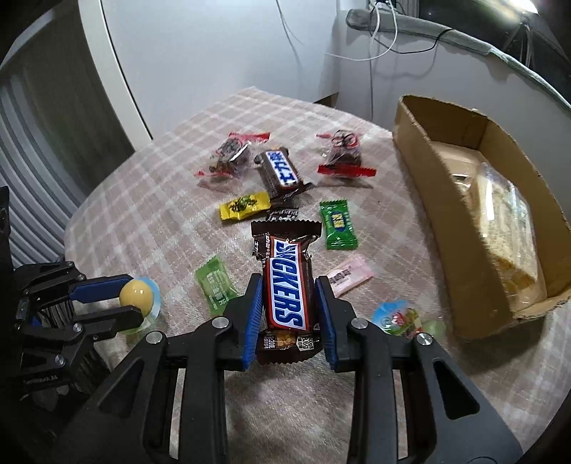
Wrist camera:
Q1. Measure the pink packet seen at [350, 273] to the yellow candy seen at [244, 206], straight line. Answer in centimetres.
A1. around 10.4 centimeters

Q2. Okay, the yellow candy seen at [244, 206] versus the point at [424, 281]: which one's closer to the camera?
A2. the point at [424, 281]

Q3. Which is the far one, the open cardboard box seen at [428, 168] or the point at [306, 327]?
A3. the open cardboard box seen at [428, 168]

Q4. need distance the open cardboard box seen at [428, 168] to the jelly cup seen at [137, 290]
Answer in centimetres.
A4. around 23.9 centimeters

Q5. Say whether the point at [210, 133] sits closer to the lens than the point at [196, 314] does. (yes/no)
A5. no

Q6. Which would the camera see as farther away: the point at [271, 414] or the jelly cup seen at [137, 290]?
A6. the jelly cup seen at [137, 290]

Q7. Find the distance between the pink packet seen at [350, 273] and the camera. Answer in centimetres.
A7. around 14.6 centimeters

